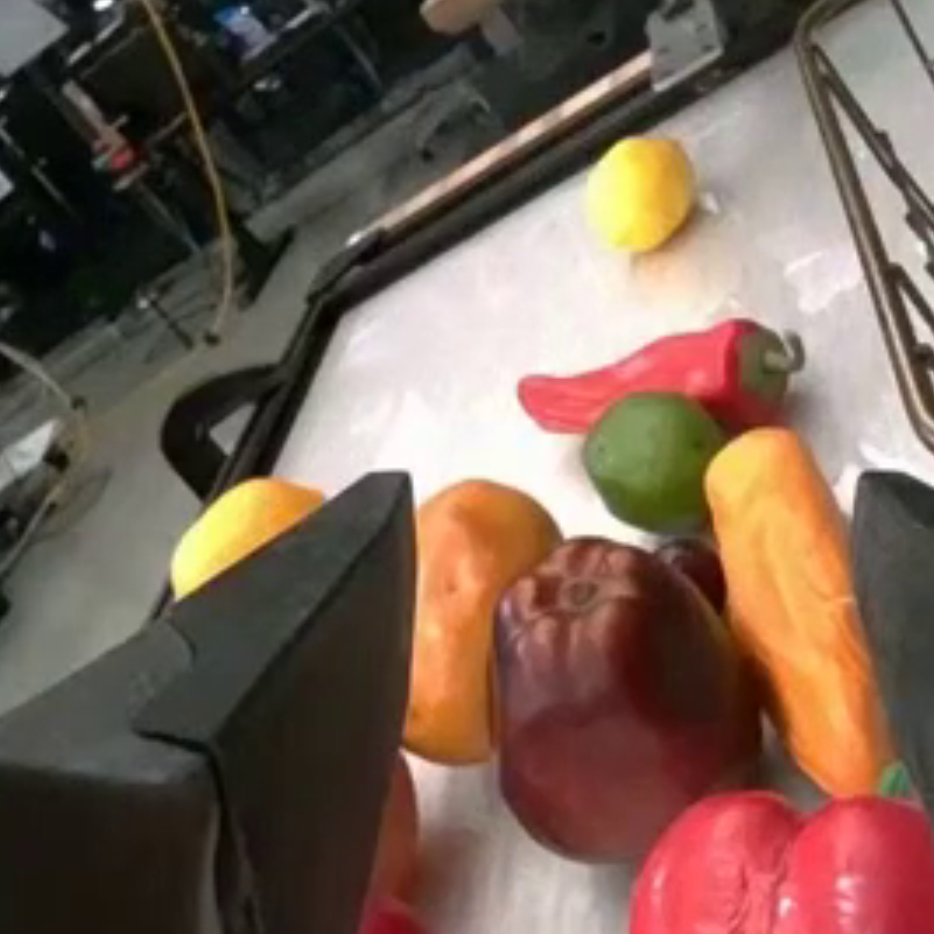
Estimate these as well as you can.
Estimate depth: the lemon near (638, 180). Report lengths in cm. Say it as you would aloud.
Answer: fifty-six centimetres
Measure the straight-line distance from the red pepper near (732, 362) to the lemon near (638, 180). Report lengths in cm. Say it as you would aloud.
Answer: twenty centimetres
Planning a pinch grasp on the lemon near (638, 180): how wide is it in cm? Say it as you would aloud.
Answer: five centimetres
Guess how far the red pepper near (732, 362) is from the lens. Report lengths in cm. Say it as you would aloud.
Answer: thirty-eight centimetres
